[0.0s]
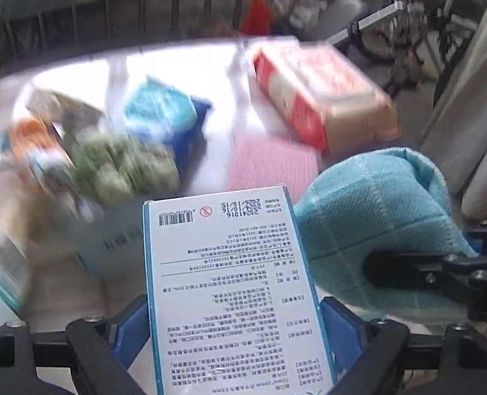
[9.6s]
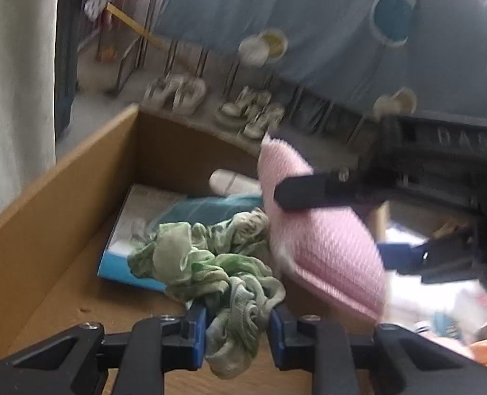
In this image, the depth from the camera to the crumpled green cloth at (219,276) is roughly 123 millimeters.
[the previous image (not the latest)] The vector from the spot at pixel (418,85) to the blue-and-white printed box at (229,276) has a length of 1491 millimeters.
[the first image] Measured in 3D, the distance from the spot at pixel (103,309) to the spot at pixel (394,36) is 1029 millimeters.
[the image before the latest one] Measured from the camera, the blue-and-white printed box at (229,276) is 126 millimeters away.
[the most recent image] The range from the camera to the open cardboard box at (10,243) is 221 millimeters.
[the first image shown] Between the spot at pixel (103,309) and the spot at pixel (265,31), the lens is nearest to the spot at pixel (103,309).
